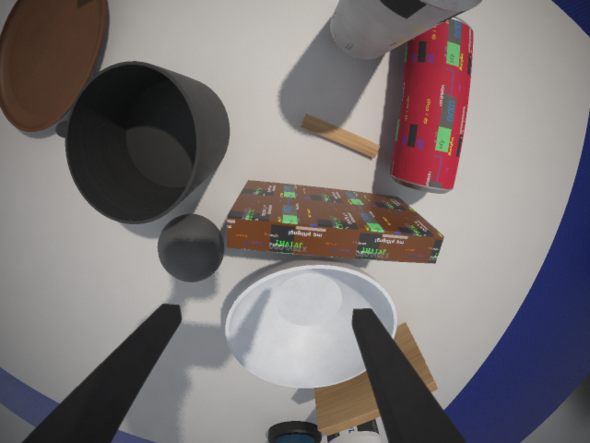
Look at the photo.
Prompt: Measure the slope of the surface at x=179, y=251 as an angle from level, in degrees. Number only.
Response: 22

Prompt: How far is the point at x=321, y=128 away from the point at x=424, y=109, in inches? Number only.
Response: 3.2

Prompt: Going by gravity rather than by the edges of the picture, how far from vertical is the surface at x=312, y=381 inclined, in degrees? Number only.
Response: 12

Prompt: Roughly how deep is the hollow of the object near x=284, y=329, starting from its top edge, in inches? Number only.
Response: 2.1

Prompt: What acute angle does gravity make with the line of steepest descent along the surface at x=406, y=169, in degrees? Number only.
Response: 32

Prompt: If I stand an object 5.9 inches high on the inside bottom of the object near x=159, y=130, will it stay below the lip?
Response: No

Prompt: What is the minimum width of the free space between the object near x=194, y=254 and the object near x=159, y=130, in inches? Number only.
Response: 0.7

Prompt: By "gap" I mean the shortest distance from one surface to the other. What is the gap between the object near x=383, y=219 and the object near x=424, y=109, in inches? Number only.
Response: 0.7

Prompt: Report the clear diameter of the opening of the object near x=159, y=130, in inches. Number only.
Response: 3.7

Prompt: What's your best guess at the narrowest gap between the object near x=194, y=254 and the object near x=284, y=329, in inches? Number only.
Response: 1.0

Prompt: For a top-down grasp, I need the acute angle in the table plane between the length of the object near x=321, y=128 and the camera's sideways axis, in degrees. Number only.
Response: 21

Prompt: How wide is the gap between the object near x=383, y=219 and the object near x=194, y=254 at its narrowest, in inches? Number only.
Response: 1.0

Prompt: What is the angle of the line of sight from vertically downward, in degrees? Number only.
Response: 22

